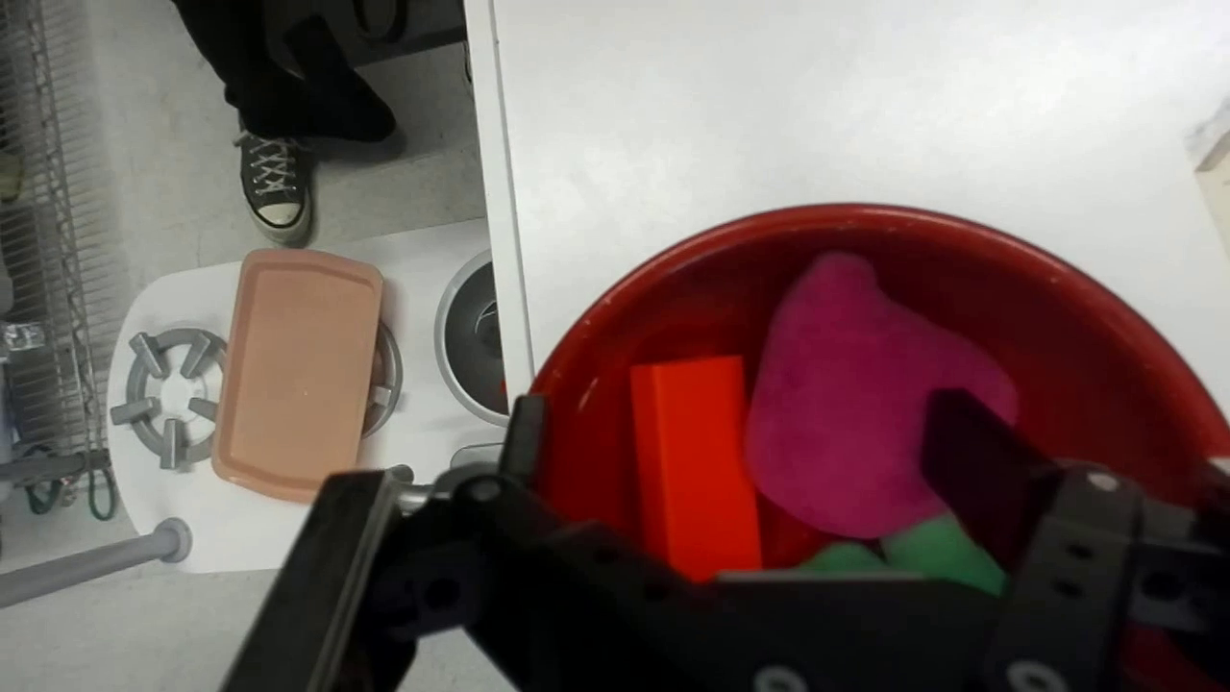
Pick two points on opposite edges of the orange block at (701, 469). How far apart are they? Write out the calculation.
Actual size: about 2.8 cm
Edges: (638, 474), (744, 466)
Apparent size = sqrt((744 - 638)^2 + (474 - 466)^2) = 106 px
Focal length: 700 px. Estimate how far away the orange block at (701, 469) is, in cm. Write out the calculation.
Depth = focal length * actual size / apparent size = 700 * 2.8 / 106 = 18.5 cm
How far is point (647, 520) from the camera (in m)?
0.193
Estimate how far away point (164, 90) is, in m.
1.243
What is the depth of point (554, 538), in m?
0.096
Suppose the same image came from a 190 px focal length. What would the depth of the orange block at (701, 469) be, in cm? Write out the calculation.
Depth = focal length * actual size / apparent size = 190 * 2.8 / 106 = 5.0 cm
